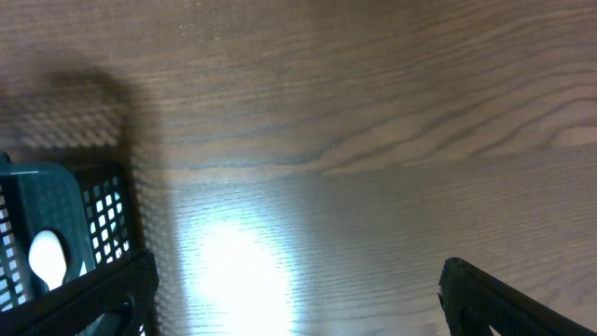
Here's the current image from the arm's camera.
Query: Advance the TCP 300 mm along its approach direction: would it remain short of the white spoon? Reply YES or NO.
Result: NO.
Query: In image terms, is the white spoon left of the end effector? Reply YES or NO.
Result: YES.
